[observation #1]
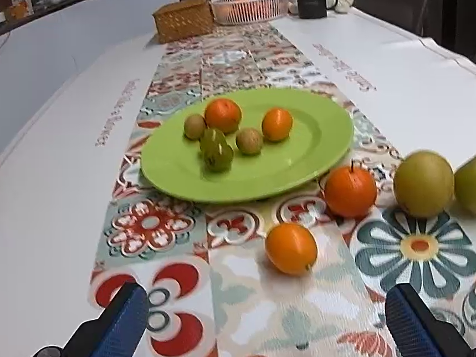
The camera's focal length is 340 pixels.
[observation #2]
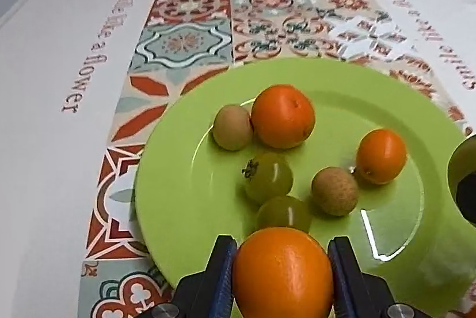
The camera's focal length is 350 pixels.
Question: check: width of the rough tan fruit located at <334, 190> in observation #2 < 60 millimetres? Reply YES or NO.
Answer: YES

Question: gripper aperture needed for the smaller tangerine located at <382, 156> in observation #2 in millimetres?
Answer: 31

